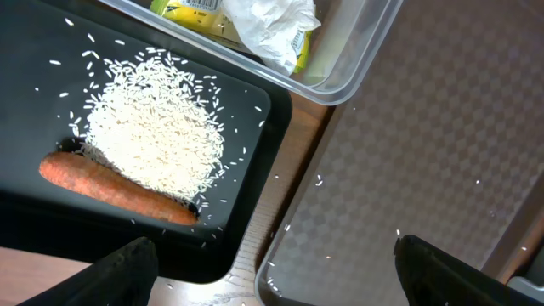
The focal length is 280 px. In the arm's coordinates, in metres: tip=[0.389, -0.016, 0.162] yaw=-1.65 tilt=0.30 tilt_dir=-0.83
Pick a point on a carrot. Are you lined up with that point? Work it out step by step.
Carrot: at (69, 169)
Spot straight below the gripper: (236, 147)
Gap right in the picture: about -0.128 m
Gap up in the picture: about -0.006 m
Picture right, in the arm's axes = (cos(yaw), sin(yaw)) = (cos(-1.65), sin(-1.65)) = (-0.079, -0.997)
Picture up, in the arm's axes = (-sin(yaw), cos(yaw)) = (0.997, -0.079)
Move = gap right * picture right + gap up * picture up = -0.128 * (-0.079, -0.997) + (-0.006) * (0.997, -0.079) = (0.004, 0.128) m
Target = tip + move = (0.389, -0.016) + (0.004, 0.128) = (0.393, 0.112) m
Length of the move = sqrt(0.004^2 + 0.128^2) = 0.128 m
Lined up (within 0.02 m)? 0.128 >= 0.02, so no
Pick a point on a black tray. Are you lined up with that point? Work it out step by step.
Black tray: at (72, 228)
Spot straight below the gripper: (236, 147)
Gap right in the picture: about -0.144 m
Gap up in the picture: about -0.067 m
Picture right, in the arm's axes = (cos(yaw), sin(yaw)) = (cos(-1.65), sin(-1.65)) = (-0.079, -0.997)
Picture up, in the arm's axes = (-sin(yaw), cos(yaw)) = (0.997, -0.079)
Move = gap right * picture right + gap up * picture up = -0.144 * (-0.079, -0.997) + (-0.067) * (0.997, -0.079) = (-0.055, 0.149) m
Target = tip + move = (0.389, -0.016) + (-0.055, 0.149) = (0.334, 0.133) m
Length of the move = sqrt((-0.055)^2 + 0.149^2) = 0.159 m
Lined up (within 0.02 m)? 0.159 >= 0.02, so no
